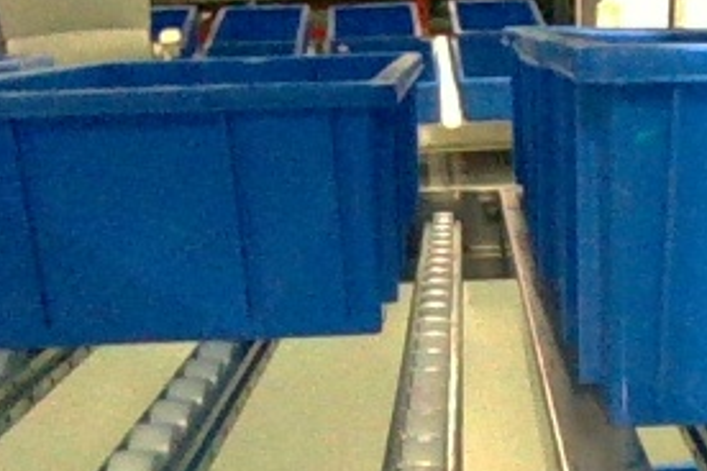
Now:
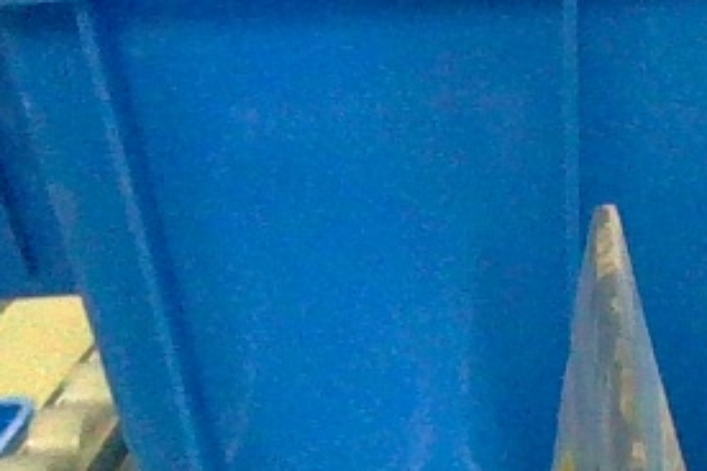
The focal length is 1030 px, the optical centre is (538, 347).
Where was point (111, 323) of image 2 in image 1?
[636, 290]
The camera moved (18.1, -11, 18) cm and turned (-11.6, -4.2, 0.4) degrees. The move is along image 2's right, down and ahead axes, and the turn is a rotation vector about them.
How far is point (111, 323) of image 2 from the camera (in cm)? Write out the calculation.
In image 1: (636, 290)
Lens distortion: small
Corrected for the turn = (636, 290) rotated by (11.6, 4.2, -0.4) degrees = (716, 73)
Disparity in x = 716 - 111 = 605 px
Pixels from centre = 716 - 538 = 178 px
Depth = (focal length × move right - pixels from centre × move ahead) / disparity = (1030 × 18.1 - 178 × 18) / 605 = (18643 - 3204) / 605 = 15439 / 605 = 25.5 cm
